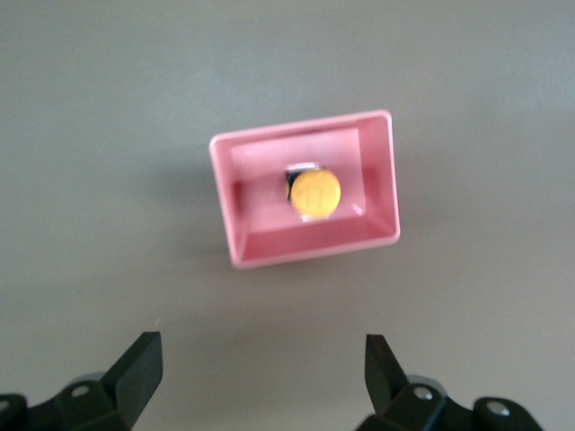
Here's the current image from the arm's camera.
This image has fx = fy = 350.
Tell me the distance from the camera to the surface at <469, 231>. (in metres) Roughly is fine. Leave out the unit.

0.38

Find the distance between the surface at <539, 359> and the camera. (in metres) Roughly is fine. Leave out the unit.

0.42

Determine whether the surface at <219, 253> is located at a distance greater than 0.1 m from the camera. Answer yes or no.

yes

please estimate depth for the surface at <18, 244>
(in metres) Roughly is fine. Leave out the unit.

0.34

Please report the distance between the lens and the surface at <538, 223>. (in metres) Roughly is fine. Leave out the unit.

0.38

